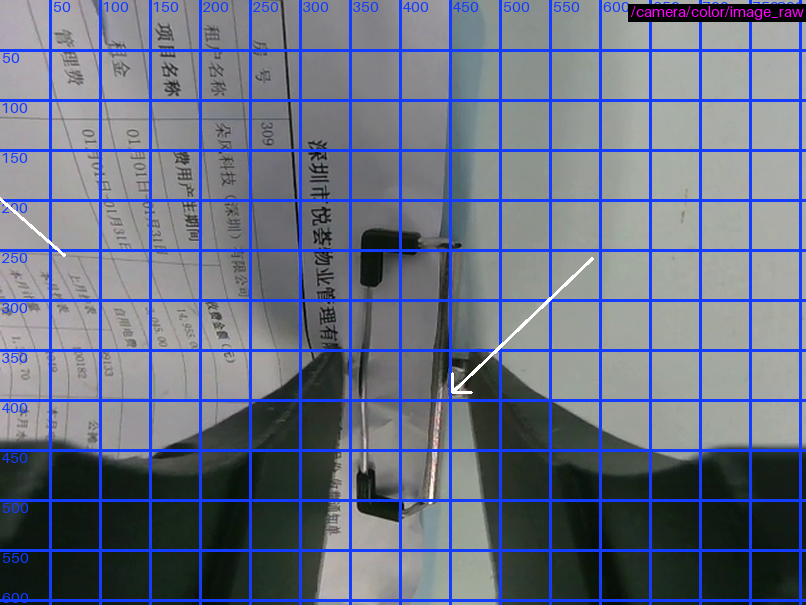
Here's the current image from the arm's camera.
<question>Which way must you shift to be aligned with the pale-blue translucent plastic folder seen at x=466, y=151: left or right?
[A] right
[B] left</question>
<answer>[A] right</answer>
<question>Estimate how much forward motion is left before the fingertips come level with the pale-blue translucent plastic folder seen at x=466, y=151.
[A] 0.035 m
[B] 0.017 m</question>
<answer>[A] 0.035 m</answer>
